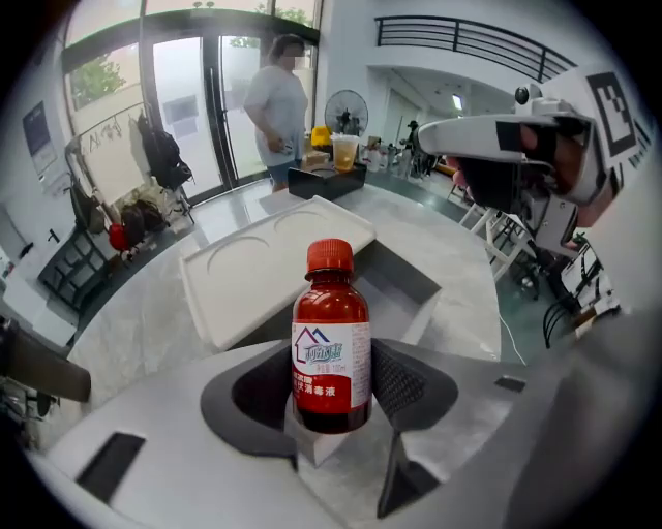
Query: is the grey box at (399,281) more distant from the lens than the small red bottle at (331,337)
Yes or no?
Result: yes
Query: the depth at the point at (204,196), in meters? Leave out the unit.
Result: 1.871
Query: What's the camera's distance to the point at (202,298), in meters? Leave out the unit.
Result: 0.135
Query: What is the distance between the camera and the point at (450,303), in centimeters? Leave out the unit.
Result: 22.9
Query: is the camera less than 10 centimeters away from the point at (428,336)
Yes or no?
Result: no
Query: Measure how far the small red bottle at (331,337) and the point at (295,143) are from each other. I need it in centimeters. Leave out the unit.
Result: 132.2
